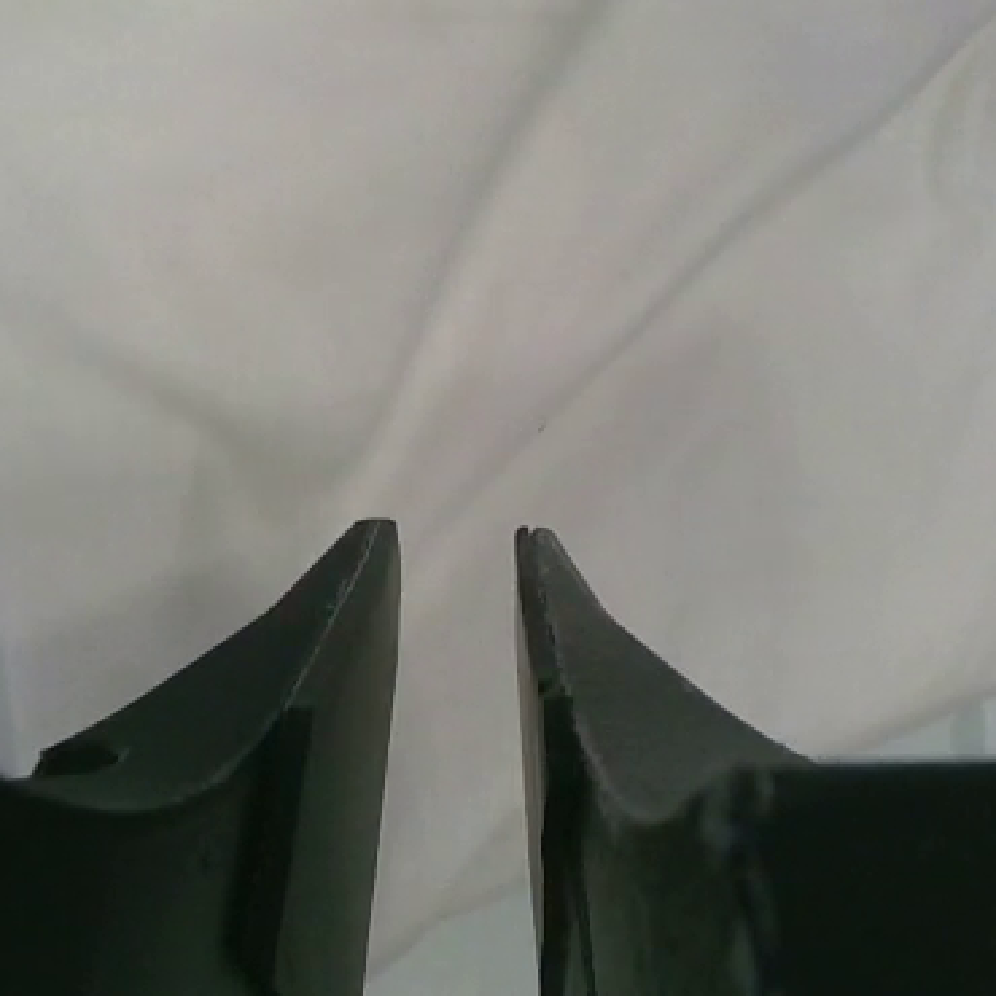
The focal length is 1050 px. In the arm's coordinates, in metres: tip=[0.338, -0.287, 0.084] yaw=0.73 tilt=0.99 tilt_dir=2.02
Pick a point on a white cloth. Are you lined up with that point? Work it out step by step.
White cloth: pixel (469, 176)
Spot straight below the gripper: (324, 524)
Offset right in the image ≈ 0.031 m
Offset up in the image ≈ 0.077 m
Image right, in the arm's axes = (cos(yaw), sin(yaw)) = (cos(0.73), sin(0.73)) = (0.745, 0.667)
Image up, in the arm's axes = (-sin(yaw), cos(yaw)) = (-0.667, 0.745)
Move = offset right × image right + offset up × image up = 0.031 × (0.745, 0.667) + 0.077 × (-0.667, 0.745) = (-0.028, 0.078) m
New position = tip + move = (0.338, -0.287) + (-0.028, 0.078) = (0.310, -0.209) m
Length of the move = √((-0.028)² + 0.078²) = 0.083 m
Lined up (within 0.02 m)? 0.083 ≥ 0.02, so no
